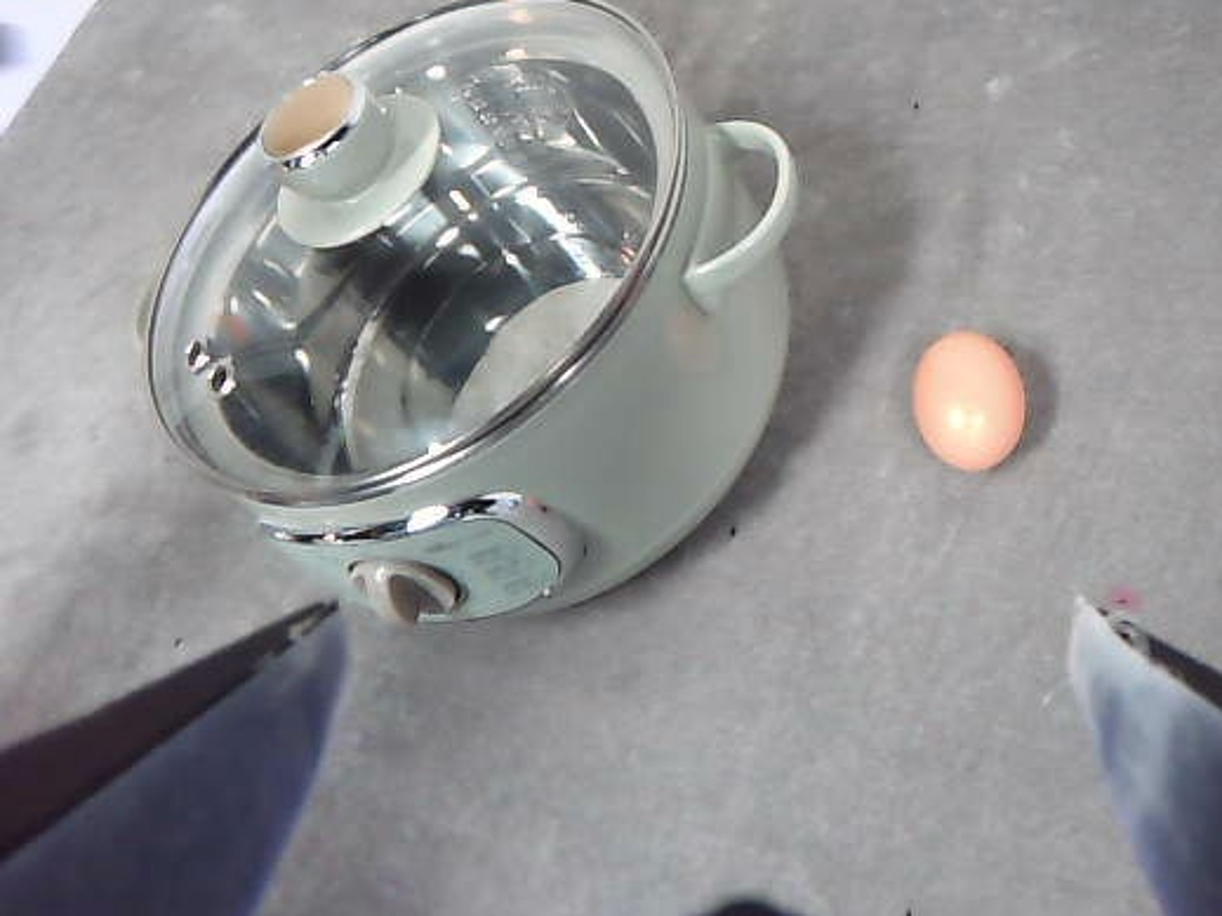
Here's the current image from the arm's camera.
Q: To line the lid up vertically with the egg seen at 973,401 in the picture, must the lid slide to the left?
(a) yes
(b) no
A: b
Q: Does dragging the lid rightward take it away from the middle of the image?
(a) yes
(b) no
A: b
Q: Is the pixel column number of the egg seen at 973,401 higher than that of the image's centre column?
(a) no
(b) yes
A: b
Q: Suppose you set the pot seen at 601,455 and the egg seen at 973,401 one over the other. Which one could be fully concealed beneath the other, the pot seen at 601,455 or the egg seen at 973,401?
(a) the pot
(b) the egg
A: b
Q: On a crowded shelf, which would be easier to squeeze into a gap, the pot seen at 601,455 or the egg seen at 973,401?
(a) the egg
(b) the pot
A: a
Q: If the robot must leave behind whichever item appears nearer the top of the photo, which of the egg seen at 973,401 or the lid does it take?
(a) the lid
(b) the egg
A: b
